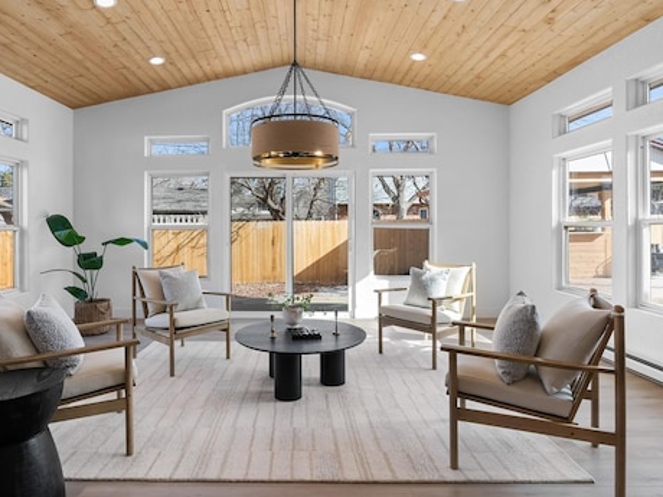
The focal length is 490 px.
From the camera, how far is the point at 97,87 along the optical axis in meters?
5.51

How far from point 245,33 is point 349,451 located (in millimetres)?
3997

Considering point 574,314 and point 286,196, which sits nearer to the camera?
point 574,314

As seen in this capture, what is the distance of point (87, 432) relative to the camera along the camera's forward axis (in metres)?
2.87

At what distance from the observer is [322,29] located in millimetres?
4823

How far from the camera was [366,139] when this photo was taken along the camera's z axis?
6346 millimetres

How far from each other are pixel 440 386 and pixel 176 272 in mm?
2570

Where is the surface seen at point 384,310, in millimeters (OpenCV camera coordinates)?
(491, 586, 4797)

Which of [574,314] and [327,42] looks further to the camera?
[327,42]

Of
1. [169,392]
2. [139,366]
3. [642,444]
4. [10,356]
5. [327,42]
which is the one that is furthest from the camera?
[327,42]

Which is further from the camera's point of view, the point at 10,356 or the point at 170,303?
the point at 170,303

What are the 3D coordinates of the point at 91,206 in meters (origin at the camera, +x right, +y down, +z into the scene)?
(-3.14, -0.55, 6.21)

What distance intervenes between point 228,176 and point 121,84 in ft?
5.52

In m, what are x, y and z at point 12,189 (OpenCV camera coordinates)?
(-3.53, -0.65, 5.17)

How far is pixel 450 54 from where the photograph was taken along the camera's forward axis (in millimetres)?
5004

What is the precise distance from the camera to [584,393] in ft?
8.25

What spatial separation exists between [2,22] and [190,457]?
11.9 feet

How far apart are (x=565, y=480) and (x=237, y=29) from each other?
4423 mm

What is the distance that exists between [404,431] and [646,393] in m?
1.97

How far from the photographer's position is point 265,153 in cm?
340

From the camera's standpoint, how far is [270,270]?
6.51m

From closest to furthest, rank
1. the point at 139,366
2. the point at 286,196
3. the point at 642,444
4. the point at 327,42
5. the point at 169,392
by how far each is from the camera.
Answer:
the point at 642,444 < the point at 169,392 < the point at 139,366 < the point at 327,42 < the point at 286,196

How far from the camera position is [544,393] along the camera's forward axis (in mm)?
2506
